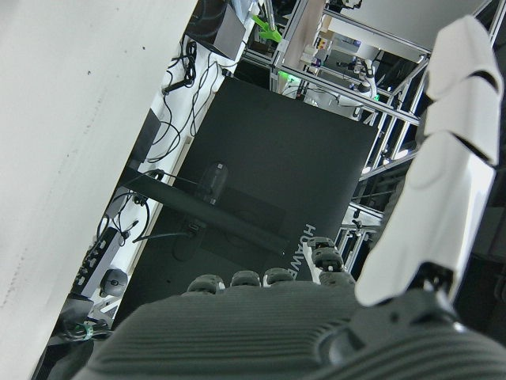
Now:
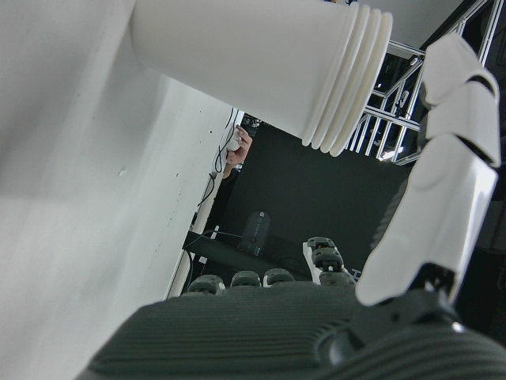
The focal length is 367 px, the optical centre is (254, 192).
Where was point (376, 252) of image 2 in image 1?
on the gripper
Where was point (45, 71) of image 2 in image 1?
out of view
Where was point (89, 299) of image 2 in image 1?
out of view
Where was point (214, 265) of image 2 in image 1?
[168, 214]
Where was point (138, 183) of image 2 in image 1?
[14, 44]
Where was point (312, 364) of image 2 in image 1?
on the gripper
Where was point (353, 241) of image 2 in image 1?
[311, 197]
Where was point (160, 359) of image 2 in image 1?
on the gripper
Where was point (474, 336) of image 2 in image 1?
on the gripper
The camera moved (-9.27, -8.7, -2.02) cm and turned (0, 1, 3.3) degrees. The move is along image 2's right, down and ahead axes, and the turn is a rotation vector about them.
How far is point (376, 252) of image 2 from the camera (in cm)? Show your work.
In image 1: it moves with the camera, so can't triangulate
Estimated depth ~ 8.8 cm
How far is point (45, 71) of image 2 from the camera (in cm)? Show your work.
In image 1: out of view, so can't triangulate
Estimated depth ~ 13.9 cm
